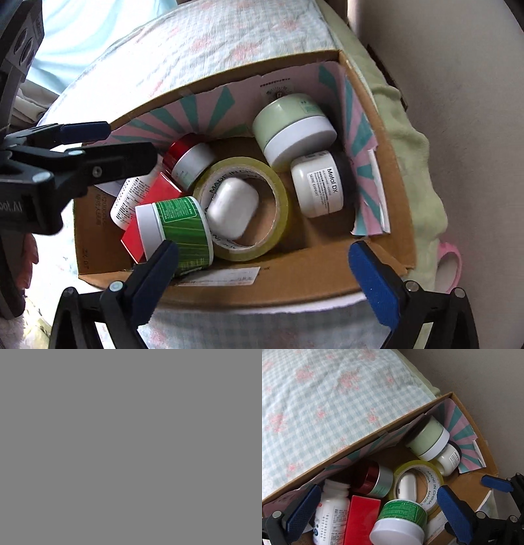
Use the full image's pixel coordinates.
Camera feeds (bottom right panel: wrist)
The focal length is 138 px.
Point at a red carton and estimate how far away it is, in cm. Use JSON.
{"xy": [360, 528], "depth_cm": 16.8}
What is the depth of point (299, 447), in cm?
21.6
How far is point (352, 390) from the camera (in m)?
0.259
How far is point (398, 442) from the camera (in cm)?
24.6
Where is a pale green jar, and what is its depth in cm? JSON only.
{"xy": [429, 439], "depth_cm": 19.1}
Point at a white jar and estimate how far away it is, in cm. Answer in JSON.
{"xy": [449, 459], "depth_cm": 20.3}
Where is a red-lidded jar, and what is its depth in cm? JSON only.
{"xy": [375, 479], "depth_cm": 17.8}
